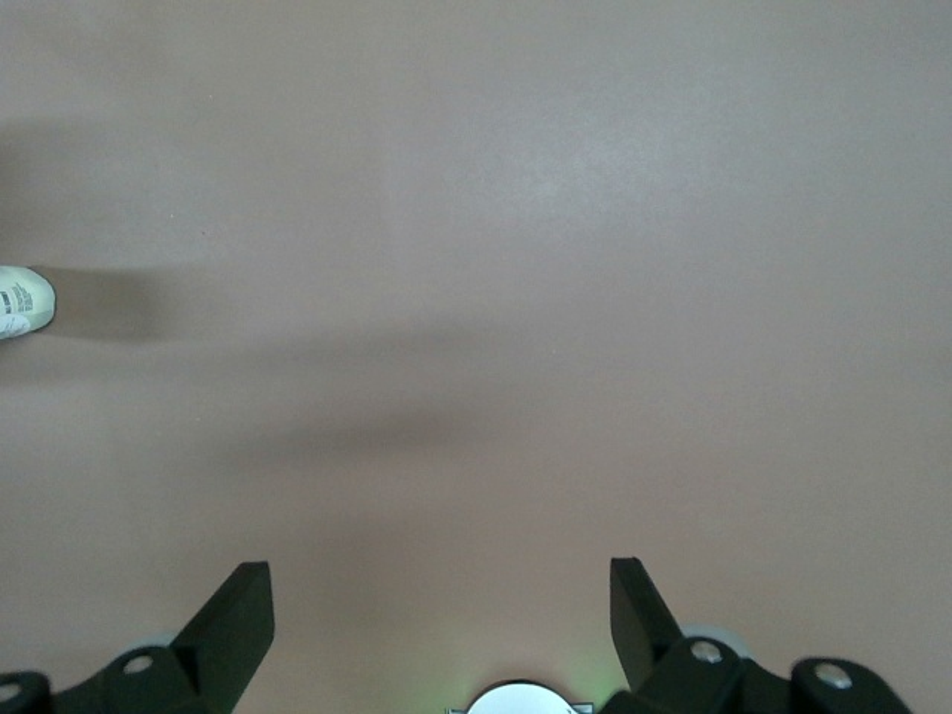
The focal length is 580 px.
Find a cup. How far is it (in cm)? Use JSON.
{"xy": [23, 302], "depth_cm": 58.6}
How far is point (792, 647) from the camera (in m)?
0.703
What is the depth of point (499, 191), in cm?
59.3
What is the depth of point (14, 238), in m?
0.616
